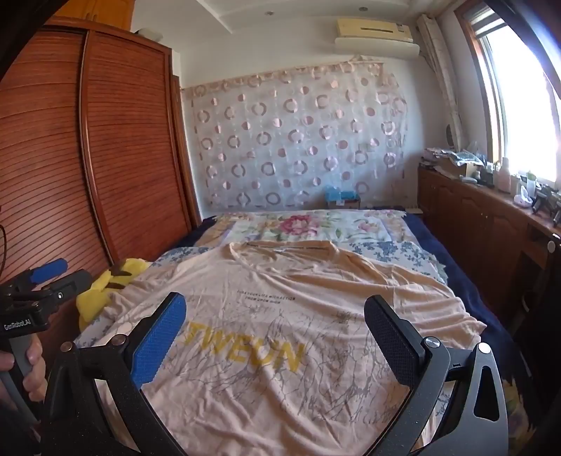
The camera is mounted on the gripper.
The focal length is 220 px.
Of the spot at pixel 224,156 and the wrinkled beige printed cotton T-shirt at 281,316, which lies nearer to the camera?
the wrinkled beige printed cotton T-shirt at 281,316

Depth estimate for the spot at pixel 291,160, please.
6.9 feet

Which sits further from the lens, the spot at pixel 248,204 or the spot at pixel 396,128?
the spot at pixel 248,204

